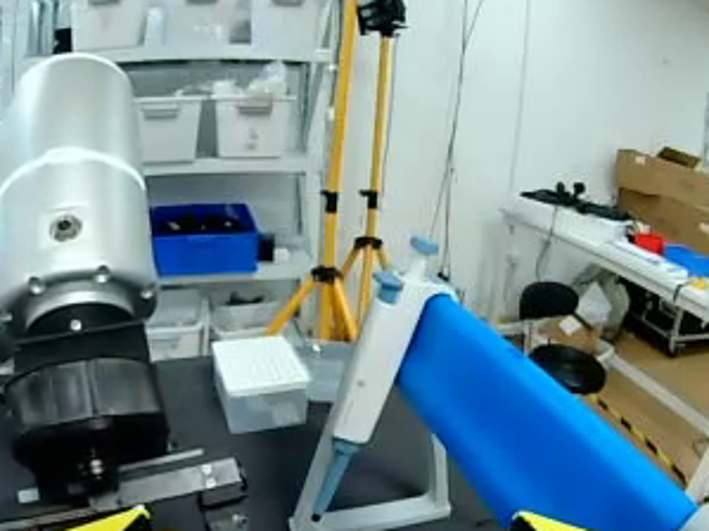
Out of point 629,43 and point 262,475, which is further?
point 629,43

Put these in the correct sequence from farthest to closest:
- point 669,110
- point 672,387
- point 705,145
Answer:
point 705,145 > point 669,110 > point 672,387

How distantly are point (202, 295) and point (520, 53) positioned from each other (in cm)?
215.7

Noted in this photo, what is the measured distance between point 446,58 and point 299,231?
1196mm

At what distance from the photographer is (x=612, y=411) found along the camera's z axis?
208.7cm

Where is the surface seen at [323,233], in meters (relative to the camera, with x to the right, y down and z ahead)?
(-0.114, -0.121, 1.866)

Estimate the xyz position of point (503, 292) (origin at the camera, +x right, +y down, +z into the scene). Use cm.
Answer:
(89.7, 14.7, 291.8)

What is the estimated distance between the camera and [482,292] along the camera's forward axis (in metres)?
2.983

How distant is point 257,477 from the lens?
0.502m

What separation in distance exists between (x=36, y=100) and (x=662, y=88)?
152.61 inches

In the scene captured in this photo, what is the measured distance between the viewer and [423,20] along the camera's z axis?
7.711 ft

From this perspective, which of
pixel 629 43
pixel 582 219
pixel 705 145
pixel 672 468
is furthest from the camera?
pixel 705 145

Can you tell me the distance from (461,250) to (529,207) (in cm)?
61.0

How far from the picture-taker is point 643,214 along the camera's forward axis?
2.902 metres

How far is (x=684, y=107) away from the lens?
123.29 inches

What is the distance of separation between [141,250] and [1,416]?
0.509m

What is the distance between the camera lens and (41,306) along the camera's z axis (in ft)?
0.692

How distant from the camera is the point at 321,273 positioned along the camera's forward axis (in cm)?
186.9

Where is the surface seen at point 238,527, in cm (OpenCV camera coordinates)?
(-5.6, 12.5, 21.3)

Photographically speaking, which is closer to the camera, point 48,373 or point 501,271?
point 48,373

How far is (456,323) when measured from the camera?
0.947 feet

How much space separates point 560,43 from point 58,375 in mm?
3173

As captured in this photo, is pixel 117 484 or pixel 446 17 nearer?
pixel 117 484
